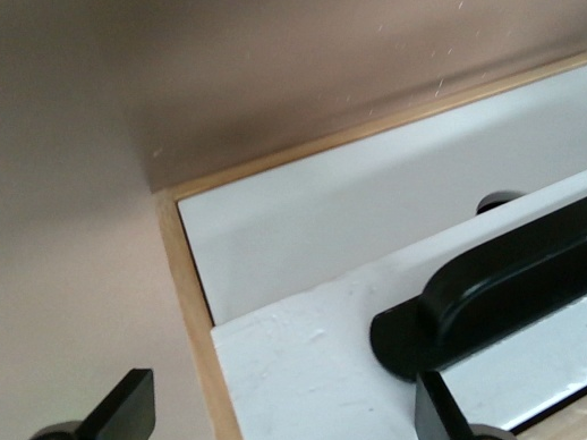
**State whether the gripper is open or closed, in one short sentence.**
The gripper is open.

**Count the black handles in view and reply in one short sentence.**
There is one black handle in view.

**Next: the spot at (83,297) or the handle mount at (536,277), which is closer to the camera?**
the handle mount at (536,277)

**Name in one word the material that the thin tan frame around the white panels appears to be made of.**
Wood

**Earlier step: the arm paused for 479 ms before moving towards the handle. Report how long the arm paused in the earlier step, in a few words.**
479 ms

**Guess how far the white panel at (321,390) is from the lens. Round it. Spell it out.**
eighteen centimetres

